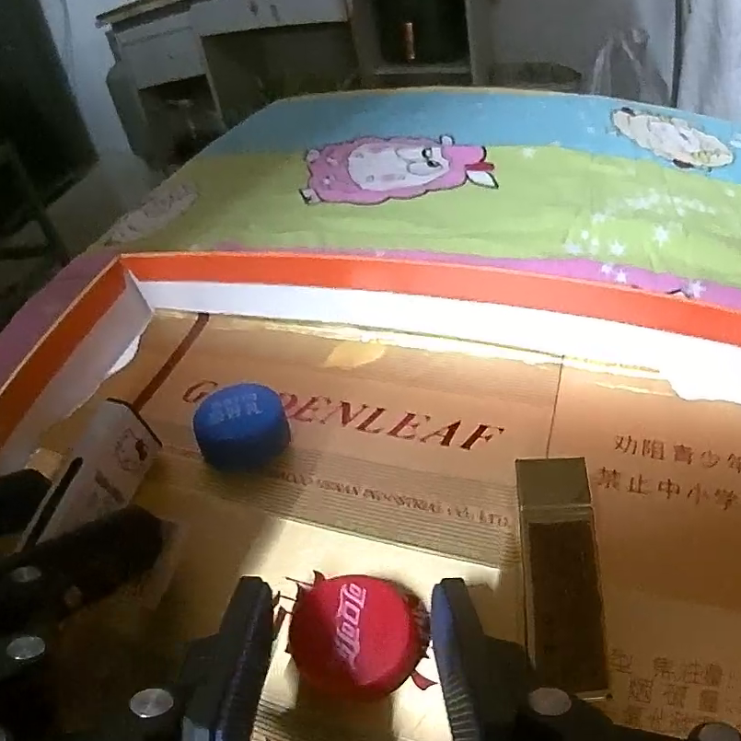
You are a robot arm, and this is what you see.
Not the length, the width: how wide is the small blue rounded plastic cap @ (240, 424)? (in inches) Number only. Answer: 1.1
